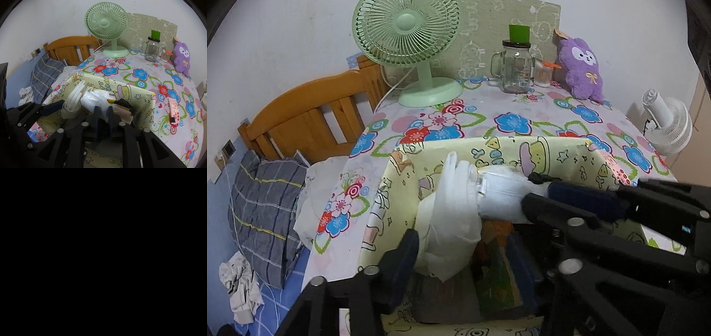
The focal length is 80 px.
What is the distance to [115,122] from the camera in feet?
0.268

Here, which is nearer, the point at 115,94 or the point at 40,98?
the point at 115,94

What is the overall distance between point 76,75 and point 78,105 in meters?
0.089

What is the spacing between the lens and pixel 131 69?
13.48 inches

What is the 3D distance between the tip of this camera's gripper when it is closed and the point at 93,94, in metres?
0.031

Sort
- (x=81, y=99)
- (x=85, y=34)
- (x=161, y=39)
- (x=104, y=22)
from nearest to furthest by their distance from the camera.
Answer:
(x=81, y=99), (x=104, y=22), (x=161, y=39), (x=85, y=34)

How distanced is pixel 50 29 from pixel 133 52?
3.216 feet

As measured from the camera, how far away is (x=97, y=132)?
0.070 meters

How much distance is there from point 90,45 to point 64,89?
0.593 metres

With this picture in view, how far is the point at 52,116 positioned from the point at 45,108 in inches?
2.11

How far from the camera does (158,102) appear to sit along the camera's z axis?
21.3 centimetres

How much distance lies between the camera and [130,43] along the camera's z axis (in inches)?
19.07

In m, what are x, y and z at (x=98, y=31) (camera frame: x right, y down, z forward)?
(-0.020, -0.271, 0.310)

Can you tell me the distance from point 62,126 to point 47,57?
1.149m

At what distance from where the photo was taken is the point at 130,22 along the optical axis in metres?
0.367

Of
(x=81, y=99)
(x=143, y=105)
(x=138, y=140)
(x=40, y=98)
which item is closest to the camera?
(x=138, y=140)

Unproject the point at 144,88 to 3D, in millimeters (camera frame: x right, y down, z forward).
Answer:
(150, -1, 260)

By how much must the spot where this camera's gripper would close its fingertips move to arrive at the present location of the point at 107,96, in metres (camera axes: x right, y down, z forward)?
(0.008, -0.021, 0.028)

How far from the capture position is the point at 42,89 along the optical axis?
0.650m

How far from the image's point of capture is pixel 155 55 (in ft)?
1.109

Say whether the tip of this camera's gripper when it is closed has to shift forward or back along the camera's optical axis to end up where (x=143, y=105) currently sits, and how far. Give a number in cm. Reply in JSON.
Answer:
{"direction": "forward", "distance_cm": 2.5}

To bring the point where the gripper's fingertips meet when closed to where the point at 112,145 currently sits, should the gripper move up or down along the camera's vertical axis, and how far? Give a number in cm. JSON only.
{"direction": "down", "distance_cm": 9.7}

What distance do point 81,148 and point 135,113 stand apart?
163mm

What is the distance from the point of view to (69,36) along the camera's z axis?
610 mm

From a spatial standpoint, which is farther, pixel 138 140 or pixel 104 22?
pixel 104 22

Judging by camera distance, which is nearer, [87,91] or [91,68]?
[87,91]

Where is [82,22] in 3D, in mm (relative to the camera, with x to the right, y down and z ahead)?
(-173, -552, 474)
